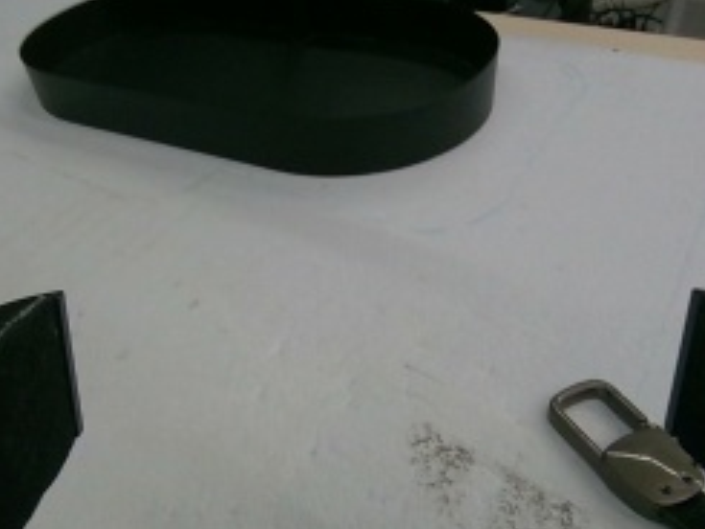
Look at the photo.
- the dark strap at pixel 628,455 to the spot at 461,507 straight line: 4.6 centimeters
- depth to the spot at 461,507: 16.7 centimeters
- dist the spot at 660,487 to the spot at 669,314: 7.3 centimeters
